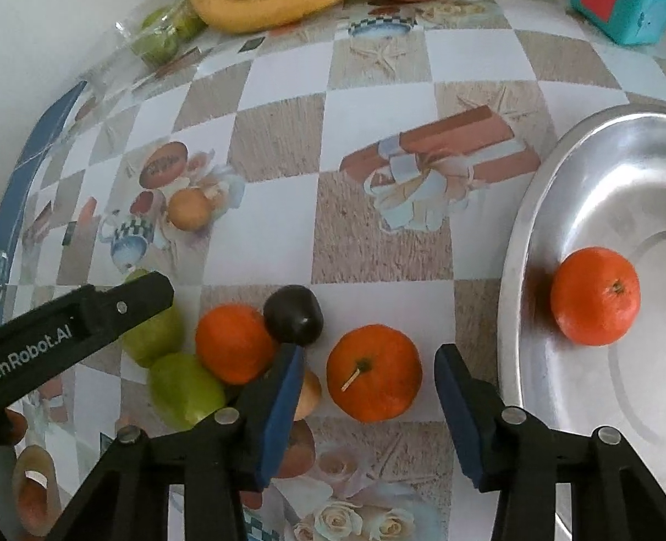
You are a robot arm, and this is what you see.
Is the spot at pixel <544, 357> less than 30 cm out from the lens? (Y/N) Y
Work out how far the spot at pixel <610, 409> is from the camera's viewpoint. Around 9.9 cm
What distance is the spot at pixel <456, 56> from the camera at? Around 17.2 cm
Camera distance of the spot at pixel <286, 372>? Around 10.0 cm
